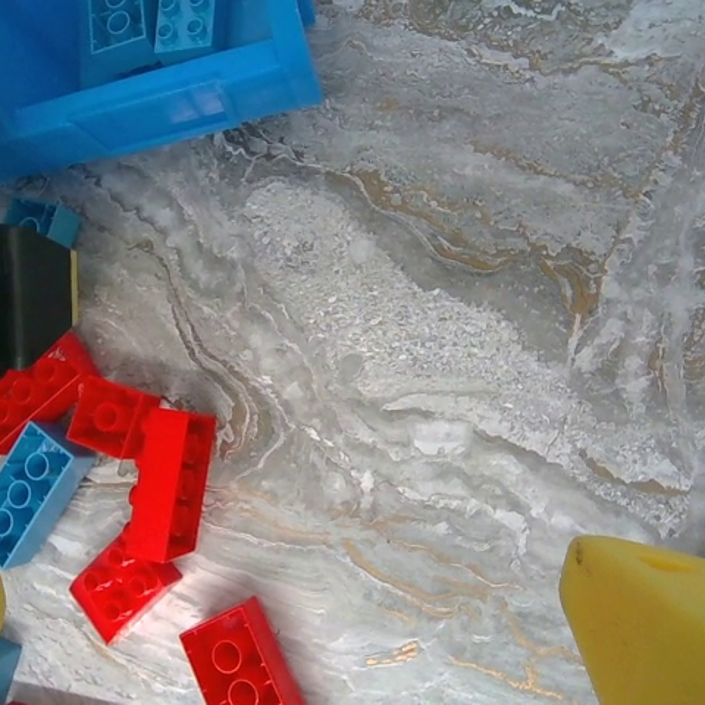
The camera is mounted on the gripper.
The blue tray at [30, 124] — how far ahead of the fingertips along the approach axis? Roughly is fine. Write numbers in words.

two hundred fifteen millimetres

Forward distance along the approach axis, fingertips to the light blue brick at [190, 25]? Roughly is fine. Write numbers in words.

two hundred fifty-seven millimetres

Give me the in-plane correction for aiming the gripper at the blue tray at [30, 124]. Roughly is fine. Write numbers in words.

left by one hundred fourteen millimetres; up by fifty-five millimetres

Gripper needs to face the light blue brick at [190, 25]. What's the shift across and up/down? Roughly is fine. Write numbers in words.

left by forty-two millimetres; up by ninety-nine millimetres

